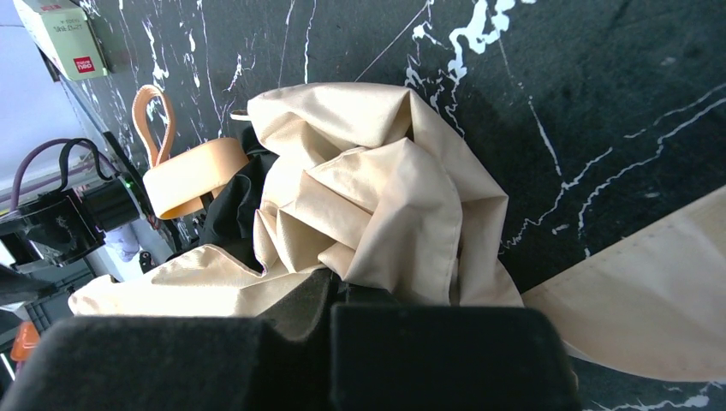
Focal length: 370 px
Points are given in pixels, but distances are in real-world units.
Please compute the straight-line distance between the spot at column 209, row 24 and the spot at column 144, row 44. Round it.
11 centimeters

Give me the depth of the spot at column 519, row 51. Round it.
8 centimeters

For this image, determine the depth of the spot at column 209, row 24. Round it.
16 centimeters

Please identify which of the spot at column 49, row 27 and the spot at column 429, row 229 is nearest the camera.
the spot at column 429, row 229

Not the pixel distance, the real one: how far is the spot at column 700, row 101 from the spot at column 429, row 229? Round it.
5 centimeters

